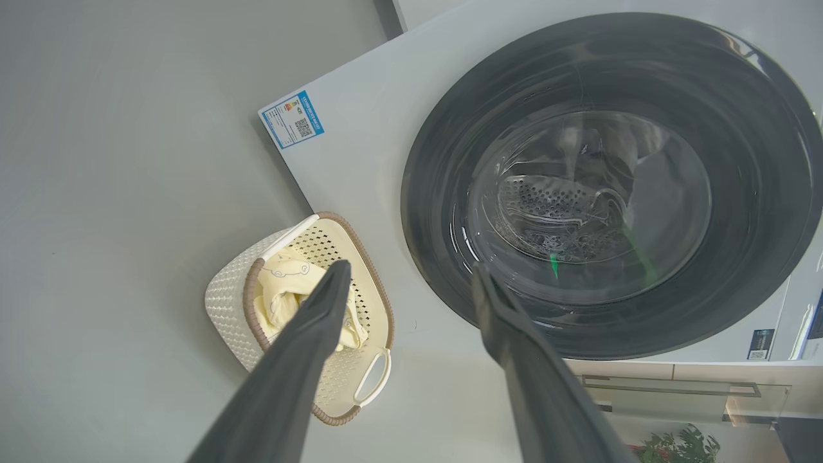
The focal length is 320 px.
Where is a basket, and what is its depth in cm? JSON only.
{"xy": [321, 238], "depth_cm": 51.9}
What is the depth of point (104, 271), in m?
0.34
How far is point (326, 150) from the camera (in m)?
0.50
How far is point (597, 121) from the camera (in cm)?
37.1
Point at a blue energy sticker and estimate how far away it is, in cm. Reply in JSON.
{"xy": [290, 116], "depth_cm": 49.1}
